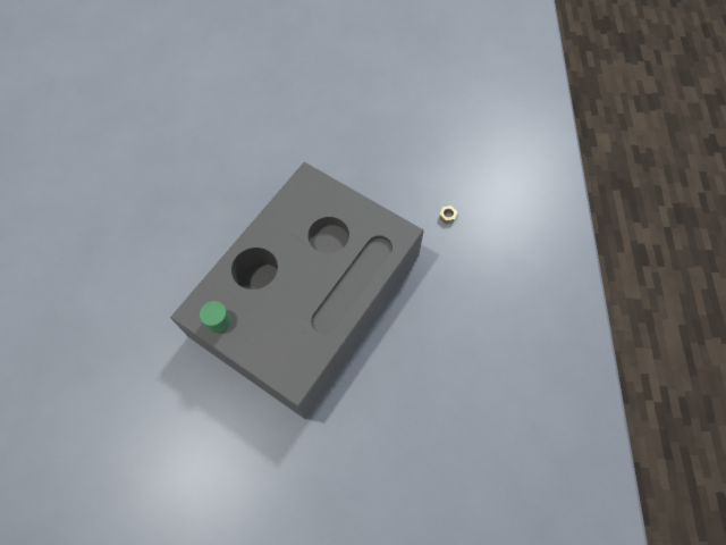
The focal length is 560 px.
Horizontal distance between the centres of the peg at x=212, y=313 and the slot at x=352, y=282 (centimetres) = 7.4
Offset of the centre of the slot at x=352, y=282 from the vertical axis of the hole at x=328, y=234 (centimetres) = 3.2
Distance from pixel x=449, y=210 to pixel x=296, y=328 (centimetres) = 13.0
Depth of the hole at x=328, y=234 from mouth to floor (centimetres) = 0.9
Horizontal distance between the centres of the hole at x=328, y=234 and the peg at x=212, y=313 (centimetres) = 7.6
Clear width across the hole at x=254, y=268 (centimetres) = 2.5
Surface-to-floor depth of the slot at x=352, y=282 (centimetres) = 0.3
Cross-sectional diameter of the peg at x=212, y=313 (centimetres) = 1.3
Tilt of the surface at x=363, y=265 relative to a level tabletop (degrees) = 0
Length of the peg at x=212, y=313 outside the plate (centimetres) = 1.2
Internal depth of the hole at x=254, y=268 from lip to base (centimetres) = 2.1
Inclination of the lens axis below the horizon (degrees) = 65
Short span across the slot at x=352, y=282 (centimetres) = 1.5
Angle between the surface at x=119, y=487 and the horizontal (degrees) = 0
